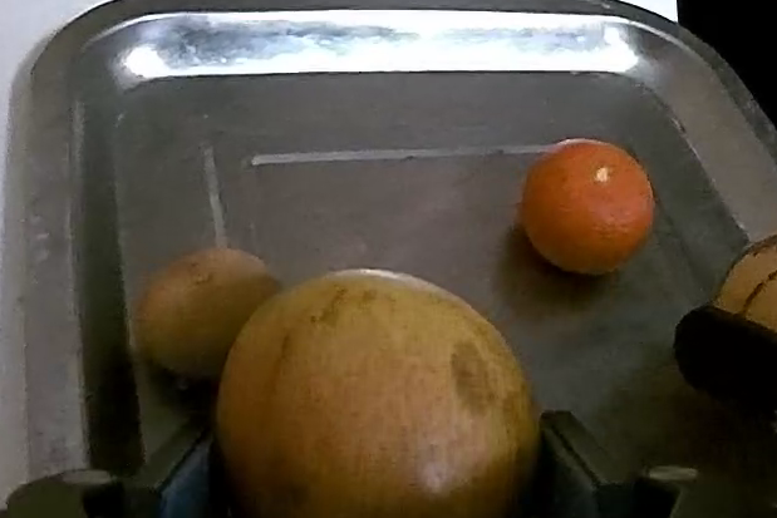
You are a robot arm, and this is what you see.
[request] Moving the center of a region of interest from the orange tangerine at (586, 205) over to the small brown fruit at (198, 306), is the horizontal move to the right or left?
[reply] Left
[request] Splitting the photo down the middle, which half would be safe to throw away if the small brown fruit at (198, 306) is needed, left or right?
[reply] Right
